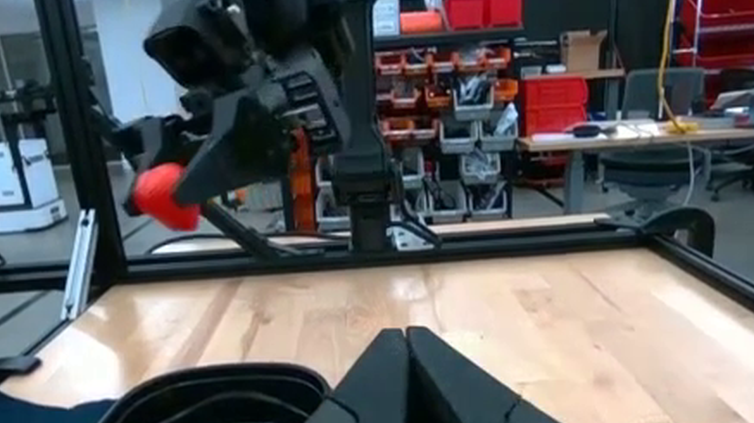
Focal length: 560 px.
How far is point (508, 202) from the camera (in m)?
2.25
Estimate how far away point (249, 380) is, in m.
0.41
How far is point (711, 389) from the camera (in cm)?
41.8
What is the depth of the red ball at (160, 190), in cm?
32.7
